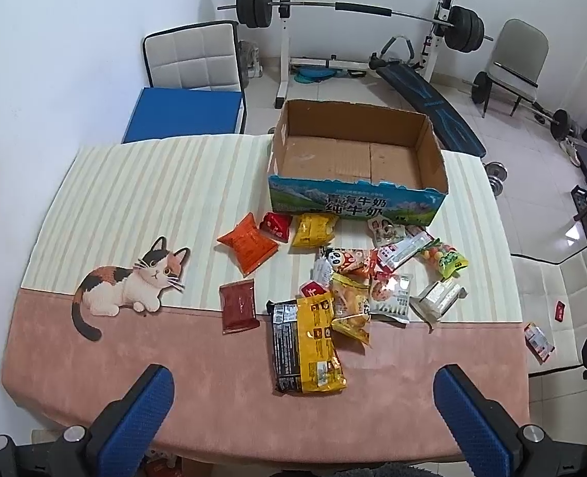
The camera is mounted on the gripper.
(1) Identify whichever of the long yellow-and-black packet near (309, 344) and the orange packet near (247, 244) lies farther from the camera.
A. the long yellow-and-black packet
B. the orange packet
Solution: B
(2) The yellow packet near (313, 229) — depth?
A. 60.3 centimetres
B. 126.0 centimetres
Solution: A
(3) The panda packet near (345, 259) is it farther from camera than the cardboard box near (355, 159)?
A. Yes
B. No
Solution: B
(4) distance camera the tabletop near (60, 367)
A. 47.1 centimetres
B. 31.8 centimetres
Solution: A
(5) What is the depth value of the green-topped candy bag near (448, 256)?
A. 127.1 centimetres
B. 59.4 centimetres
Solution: B
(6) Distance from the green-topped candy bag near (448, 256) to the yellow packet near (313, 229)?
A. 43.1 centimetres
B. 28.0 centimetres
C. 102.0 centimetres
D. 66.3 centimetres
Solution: B
